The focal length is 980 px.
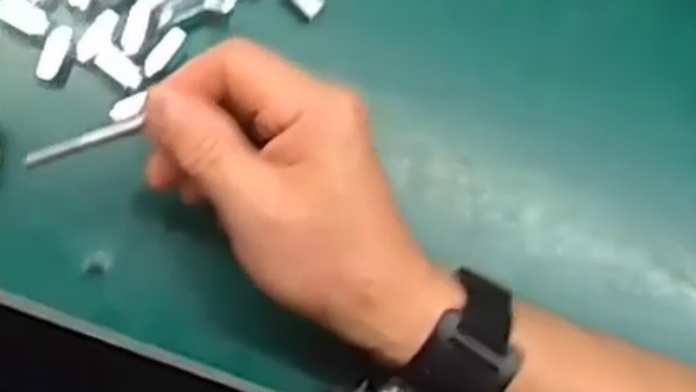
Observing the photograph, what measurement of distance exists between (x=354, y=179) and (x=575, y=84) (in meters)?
0.147

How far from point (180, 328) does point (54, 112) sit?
0.107 m

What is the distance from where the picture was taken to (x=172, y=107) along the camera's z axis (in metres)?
0.365

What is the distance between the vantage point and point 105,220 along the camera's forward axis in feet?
1.372

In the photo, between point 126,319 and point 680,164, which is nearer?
point 126,319

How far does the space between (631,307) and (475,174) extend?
0.093 metres

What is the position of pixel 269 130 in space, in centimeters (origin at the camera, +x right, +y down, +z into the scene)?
(-2.9, -2.4, 36.2)

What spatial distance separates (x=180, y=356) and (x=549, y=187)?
18.2 centimetres

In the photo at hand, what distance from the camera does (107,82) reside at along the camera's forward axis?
422mm

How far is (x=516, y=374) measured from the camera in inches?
14.72

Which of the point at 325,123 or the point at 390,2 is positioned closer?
the point at 325,123

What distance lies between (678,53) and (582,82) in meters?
0.051

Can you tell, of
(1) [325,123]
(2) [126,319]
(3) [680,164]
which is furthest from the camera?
(3) [680,164]

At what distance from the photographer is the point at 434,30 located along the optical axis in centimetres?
45.5

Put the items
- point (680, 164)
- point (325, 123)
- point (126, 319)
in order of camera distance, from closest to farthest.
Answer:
point (325, 123) < point (126, 319) < point (680, 164)

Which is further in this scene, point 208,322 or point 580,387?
point 208,322

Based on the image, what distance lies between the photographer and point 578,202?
1.489 ft

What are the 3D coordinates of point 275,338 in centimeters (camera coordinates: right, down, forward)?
(-3.1, 6.1, 42.1)

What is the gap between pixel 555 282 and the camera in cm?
45.0

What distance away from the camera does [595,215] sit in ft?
1.489

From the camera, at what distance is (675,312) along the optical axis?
456 millimetres

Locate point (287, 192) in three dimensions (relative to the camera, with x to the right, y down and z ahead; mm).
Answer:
(-22, -1, 361)

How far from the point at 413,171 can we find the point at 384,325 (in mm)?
100
